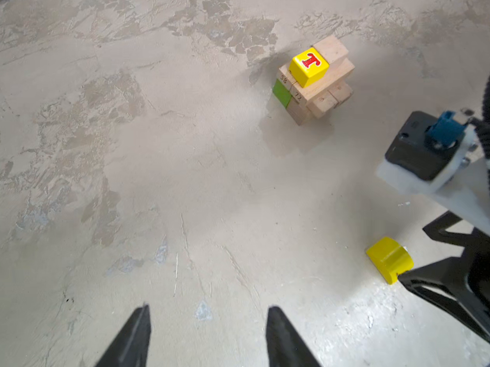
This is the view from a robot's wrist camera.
sideways and vertical correction to aim the gripper at the yellow cube? Use centimeters. Reply in plain English.

You'd go 11.2 cm right and 3.3 cm up.

What's the forward offset of the yellow cube from the fingertips along the tool axis? Use centimeters. Reply in plain English.

Looks like 22.5 cm.

